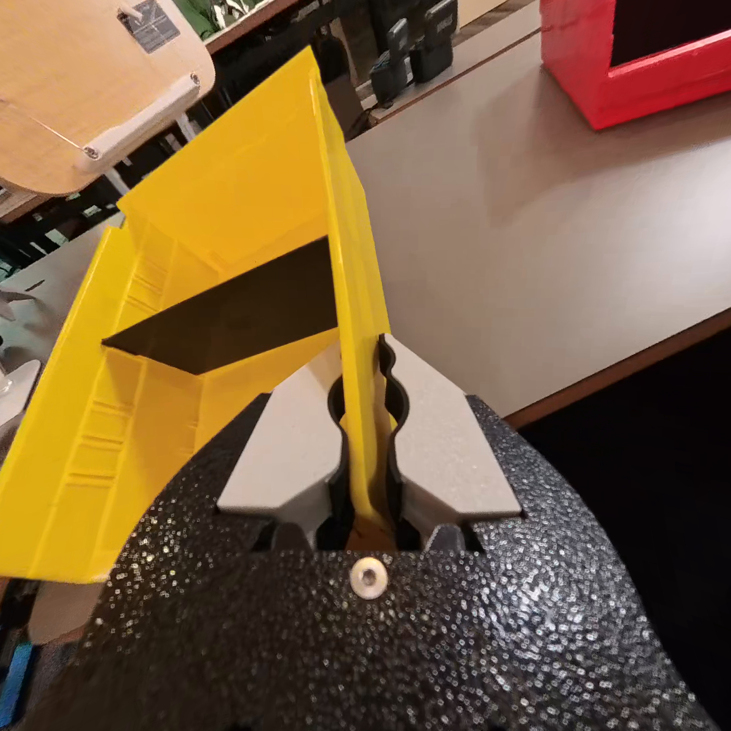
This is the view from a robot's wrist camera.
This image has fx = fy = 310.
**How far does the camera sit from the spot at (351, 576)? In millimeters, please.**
That's 50 mm.

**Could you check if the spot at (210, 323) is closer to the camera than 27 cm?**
yes

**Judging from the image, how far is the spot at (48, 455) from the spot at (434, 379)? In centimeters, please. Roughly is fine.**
Looks like 22 cm.

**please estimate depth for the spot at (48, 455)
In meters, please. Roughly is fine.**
It's about 0.17 m away.

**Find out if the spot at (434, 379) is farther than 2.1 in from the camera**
yes

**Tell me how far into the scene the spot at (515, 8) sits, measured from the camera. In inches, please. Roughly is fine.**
It's 116 in away.

